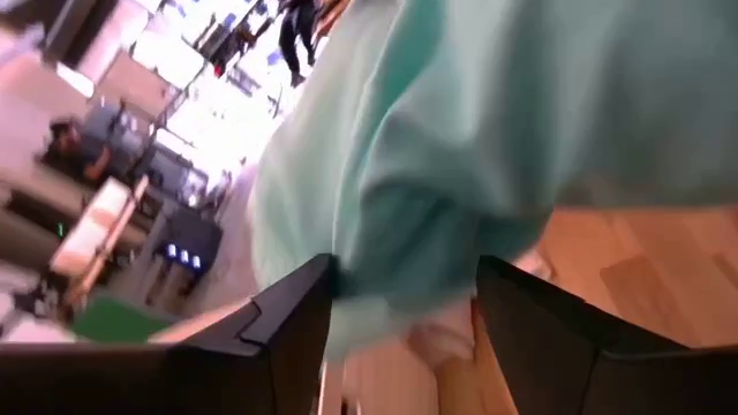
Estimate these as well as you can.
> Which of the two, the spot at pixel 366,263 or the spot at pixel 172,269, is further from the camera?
the spot at pixel 172,269
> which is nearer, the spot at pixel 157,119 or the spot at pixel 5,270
the spot at pixel 5,270
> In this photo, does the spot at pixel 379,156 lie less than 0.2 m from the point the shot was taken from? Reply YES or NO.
YES
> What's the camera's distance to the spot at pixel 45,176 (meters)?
around 3.53 m
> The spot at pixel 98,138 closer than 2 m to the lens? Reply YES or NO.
NO
